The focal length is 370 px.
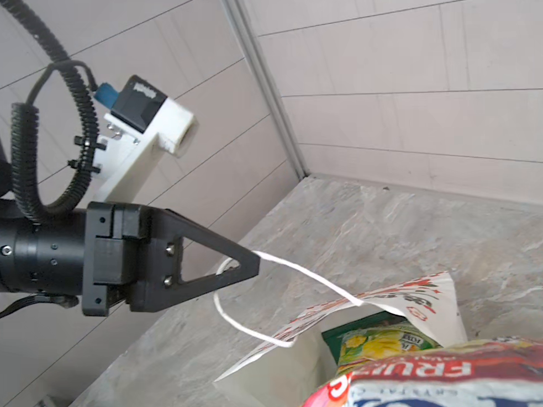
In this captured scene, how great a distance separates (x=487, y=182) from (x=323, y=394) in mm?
698

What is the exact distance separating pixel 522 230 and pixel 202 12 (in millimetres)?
763

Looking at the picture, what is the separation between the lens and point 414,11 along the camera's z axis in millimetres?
615

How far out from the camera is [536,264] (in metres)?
0.500

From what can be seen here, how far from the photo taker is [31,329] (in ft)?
2.515

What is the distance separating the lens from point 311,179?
3.313 ft

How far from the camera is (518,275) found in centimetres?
50.1

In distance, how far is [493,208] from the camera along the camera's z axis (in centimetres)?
63.1

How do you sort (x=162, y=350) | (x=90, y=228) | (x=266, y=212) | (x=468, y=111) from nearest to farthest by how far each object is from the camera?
(x=90, y=228) < (x=468, y=111) < (x=162, y=350) < (x=266, y=212)

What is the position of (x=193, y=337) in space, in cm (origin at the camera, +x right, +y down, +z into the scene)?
(-14.1, 24.0, 73.0)

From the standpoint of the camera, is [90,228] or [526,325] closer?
[90,228]

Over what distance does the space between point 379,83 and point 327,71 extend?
0.133m

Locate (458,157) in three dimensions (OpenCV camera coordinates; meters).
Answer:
(0.372, -0.086, 0.693)

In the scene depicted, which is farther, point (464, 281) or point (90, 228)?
point (464, 281)

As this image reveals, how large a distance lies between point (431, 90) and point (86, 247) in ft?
2.008

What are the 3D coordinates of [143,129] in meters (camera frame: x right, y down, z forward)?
(-0.082, -0.044, 0.288)

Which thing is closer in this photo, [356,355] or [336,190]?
[356,355]

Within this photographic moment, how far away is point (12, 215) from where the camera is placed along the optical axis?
0.284 meters

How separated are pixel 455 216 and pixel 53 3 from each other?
76.7cm

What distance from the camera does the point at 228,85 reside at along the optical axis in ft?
3.099

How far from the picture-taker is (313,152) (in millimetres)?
1027

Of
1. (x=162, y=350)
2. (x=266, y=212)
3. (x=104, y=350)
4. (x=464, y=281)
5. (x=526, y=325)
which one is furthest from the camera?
(x=266, y=212)

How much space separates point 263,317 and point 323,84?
1.622 ft
